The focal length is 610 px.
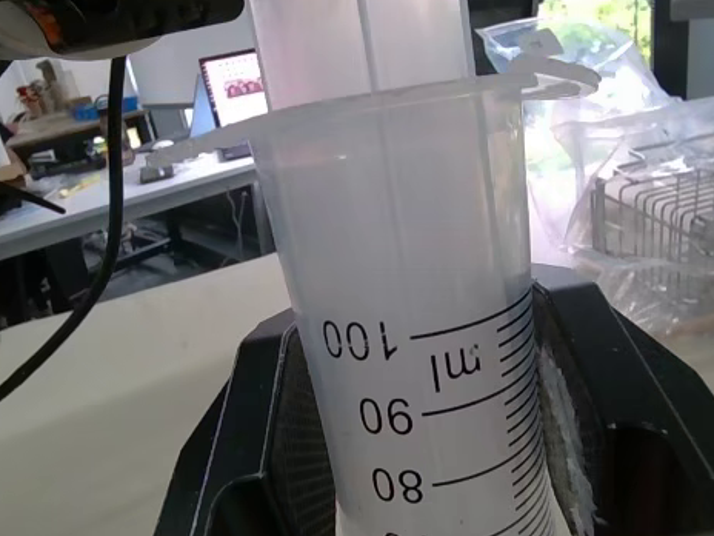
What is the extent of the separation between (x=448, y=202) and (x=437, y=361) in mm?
19

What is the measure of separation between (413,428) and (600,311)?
1.09 inches

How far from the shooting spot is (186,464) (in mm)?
66

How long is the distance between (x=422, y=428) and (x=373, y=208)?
0.093 ft

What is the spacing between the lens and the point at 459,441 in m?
0.08

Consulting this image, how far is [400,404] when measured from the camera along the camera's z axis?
0.249 ft

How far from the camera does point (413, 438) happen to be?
0.252 feet

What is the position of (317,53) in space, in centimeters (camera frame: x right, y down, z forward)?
(-0.5, -2.6, 7.3)

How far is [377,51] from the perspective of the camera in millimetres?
72

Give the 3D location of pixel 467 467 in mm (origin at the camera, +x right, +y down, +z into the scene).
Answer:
(14, 26, 78)

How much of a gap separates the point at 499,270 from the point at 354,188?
0.068ft

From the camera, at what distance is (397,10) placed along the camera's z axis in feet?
0.23

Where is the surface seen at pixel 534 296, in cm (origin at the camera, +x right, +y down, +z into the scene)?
(2.4, 0.4, 8.3)

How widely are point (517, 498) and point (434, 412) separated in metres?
0.02

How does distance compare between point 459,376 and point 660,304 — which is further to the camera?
point 660,304

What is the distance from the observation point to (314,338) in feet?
0.26

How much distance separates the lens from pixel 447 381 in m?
0.07

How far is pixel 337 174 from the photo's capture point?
0.07 m

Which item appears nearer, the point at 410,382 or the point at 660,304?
the point at 410,382

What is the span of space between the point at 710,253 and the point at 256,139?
371 mm

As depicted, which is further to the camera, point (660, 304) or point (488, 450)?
point (660, 304)
